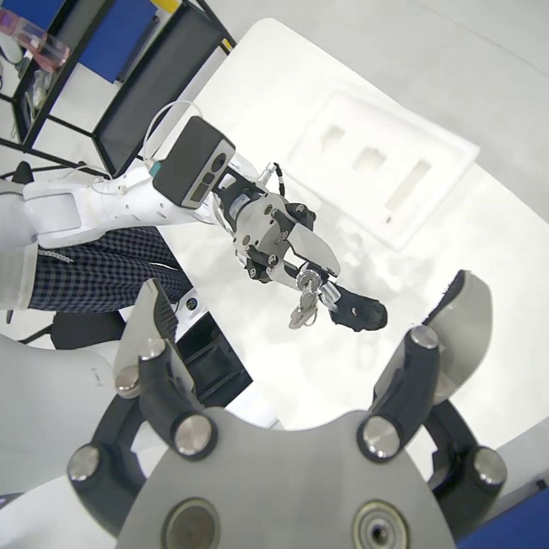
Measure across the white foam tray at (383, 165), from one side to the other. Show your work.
Actual span ≈ 21.3 cm
Edge pixels: (342, 212), (410, 112)
Span in pixels = √((410 - 342)² + (212 - 112)²) = 121 px
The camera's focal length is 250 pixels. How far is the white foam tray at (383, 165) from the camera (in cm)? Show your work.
Distance = focal length · actual span / span in pixels = 250 · 21.3 / 121 = 44.0 cm
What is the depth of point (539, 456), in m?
0.803
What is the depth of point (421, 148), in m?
0.417
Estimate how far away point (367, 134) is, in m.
0.455
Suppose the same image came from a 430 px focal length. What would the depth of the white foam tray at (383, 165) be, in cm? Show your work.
Distance = focal length · actual span / span in pixels = 430 · 21.3 / 121 = 75.7 cm
